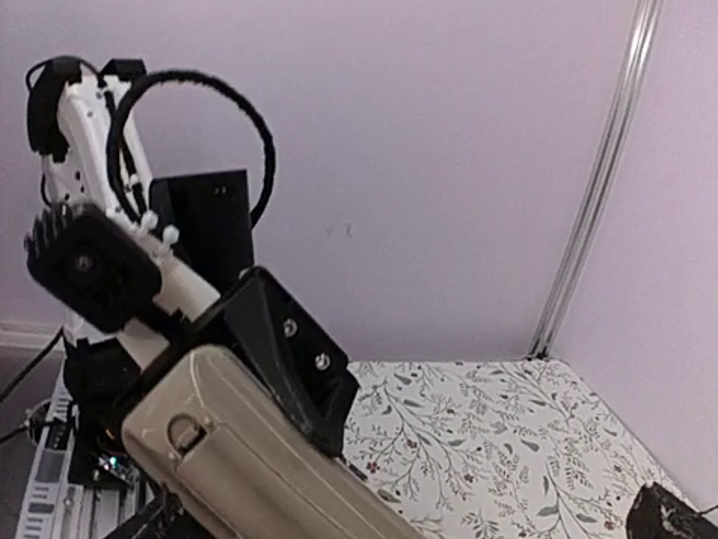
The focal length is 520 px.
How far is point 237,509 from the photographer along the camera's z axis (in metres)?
0.139

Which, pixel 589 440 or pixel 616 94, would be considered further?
pixel 616 94

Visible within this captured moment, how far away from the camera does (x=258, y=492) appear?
140mm

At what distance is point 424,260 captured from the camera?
2.774 ft

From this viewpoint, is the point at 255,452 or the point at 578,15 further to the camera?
the point at 578,15

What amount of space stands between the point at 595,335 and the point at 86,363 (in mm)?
808

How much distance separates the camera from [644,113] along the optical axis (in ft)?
2.503

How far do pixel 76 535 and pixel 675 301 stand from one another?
2.799ft

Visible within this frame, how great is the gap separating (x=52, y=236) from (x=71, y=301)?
27 mm

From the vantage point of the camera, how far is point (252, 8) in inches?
23.92

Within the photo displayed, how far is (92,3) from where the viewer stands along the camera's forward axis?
1.796 feet

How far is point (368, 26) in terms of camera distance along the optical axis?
0.655m

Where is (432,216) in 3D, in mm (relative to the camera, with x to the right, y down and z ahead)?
(117, -84, 814)

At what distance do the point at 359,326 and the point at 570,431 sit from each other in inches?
15.24

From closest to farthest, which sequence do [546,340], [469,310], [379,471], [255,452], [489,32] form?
1. [255,452]
2. [379,471]
3. [489,32]
4. [469,310]
5. [546,340]

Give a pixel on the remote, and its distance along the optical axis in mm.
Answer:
(294, 505), 140 mm

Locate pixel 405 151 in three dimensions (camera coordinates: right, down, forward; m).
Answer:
(0.068, -0.176, 0.755)

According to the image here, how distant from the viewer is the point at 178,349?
0.196 metres
